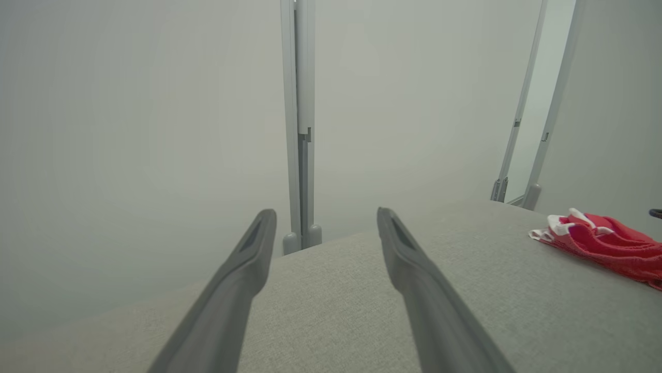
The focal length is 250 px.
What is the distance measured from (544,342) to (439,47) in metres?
0.769

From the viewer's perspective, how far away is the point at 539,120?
1.005 meters

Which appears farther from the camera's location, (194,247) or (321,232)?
(321,232)

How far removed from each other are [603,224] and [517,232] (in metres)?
0.108

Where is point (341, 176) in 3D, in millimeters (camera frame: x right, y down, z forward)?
(28, -57, 701)

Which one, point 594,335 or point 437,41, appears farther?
point 437,41

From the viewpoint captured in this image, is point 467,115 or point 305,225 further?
point 467,115

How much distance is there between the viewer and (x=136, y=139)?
1.393 ft

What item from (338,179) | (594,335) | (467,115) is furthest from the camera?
(467,115)

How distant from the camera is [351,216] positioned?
77.2cm

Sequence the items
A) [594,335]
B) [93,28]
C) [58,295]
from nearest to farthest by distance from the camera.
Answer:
[594,335] < [93,28] < [58,295]

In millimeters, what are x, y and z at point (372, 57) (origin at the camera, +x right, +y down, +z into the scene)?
(102, -348, 625)

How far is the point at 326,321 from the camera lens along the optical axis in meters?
0.239

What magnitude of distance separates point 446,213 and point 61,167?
26.49 inches

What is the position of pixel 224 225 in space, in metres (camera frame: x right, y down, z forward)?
(-0.237, 0.061, 0.559)

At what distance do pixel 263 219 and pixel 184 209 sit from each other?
488 millimetres

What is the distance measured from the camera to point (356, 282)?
0.295 meters

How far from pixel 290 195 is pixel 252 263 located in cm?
56.3

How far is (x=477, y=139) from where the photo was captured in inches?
38.36

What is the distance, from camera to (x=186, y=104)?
17.70 inches

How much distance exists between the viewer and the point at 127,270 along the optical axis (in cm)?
47.6

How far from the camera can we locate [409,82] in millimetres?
713

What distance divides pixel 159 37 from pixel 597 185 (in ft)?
4.363
